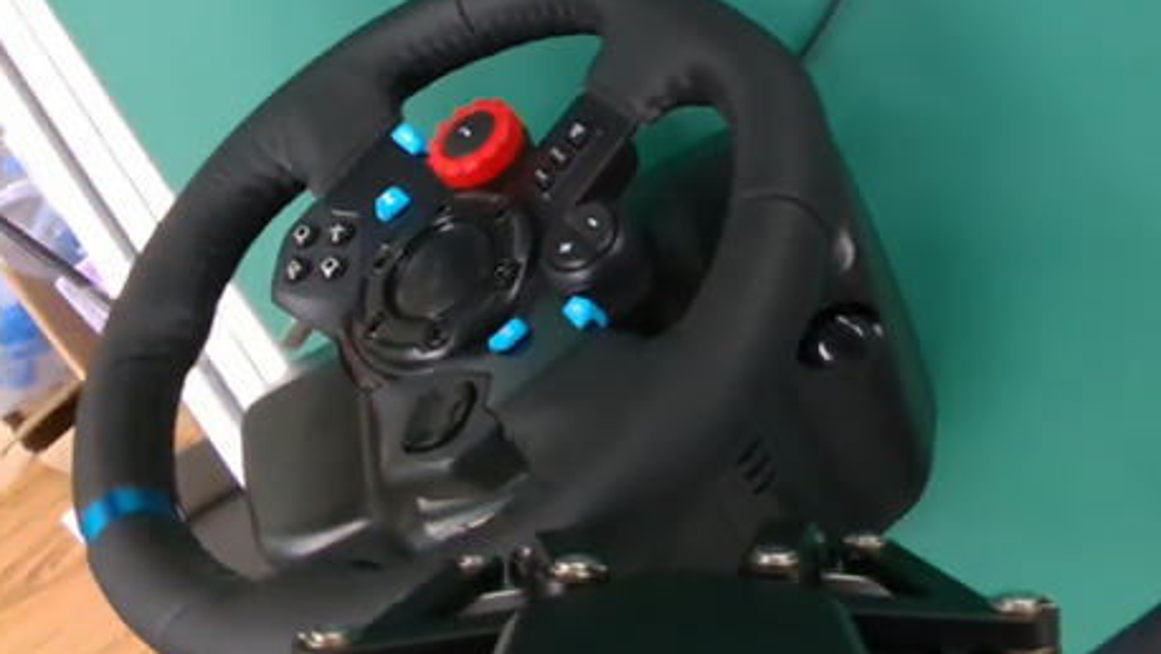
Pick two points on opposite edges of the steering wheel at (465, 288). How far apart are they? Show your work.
Real span ≈ 27.3 cm
Endpoints: (74, 454), (828, 136)
Span in the image = √((828 - 74)² + (454 - 136)²) = 818 px
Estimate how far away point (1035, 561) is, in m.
0.54
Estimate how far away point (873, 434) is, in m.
0.44
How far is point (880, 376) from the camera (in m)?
0.42
